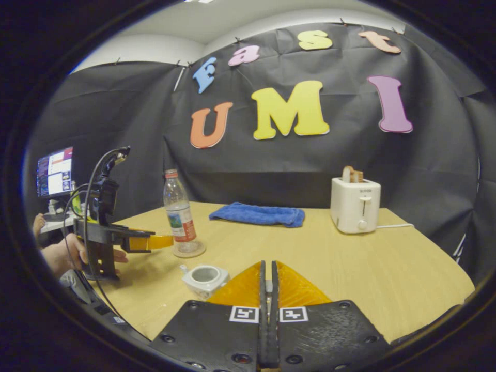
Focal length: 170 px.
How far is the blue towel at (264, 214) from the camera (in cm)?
63.9
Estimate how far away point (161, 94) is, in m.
0.95
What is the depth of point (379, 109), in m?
0.42
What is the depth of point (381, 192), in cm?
55.3
